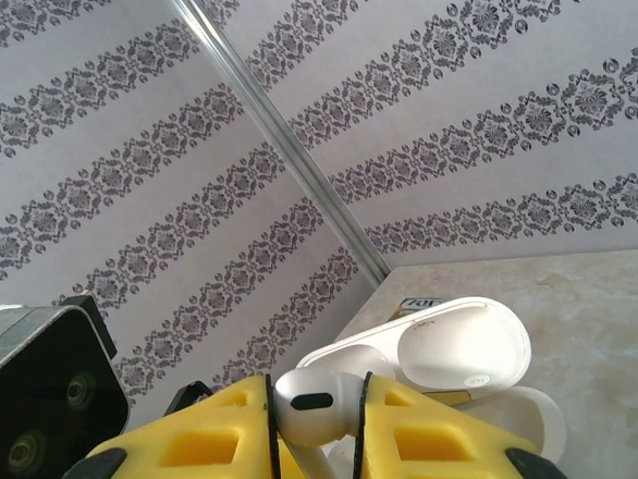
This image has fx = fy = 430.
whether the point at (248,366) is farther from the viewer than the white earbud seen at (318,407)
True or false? true
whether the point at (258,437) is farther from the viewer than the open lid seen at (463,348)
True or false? false
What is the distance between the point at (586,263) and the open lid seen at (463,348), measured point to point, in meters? 0.569m
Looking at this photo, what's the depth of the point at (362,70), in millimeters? 641mm
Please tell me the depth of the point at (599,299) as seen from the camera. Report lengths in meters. 0.504m
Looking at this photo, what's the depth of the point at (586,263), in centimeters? 56.7cm
